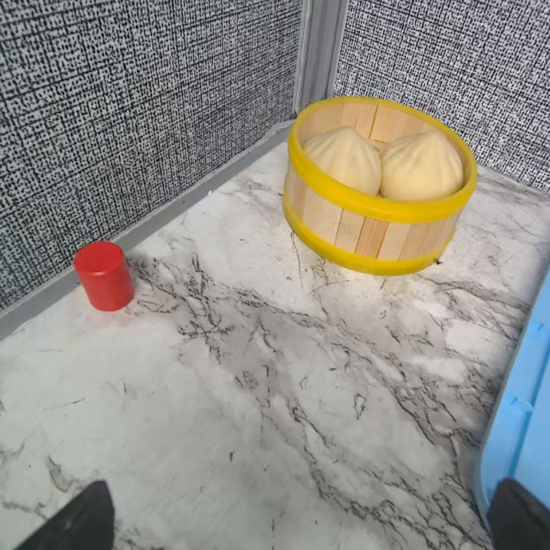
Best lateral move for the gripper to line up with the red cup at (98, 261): left.
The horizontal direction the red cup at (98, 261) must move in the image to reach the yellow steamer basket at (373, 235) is right.
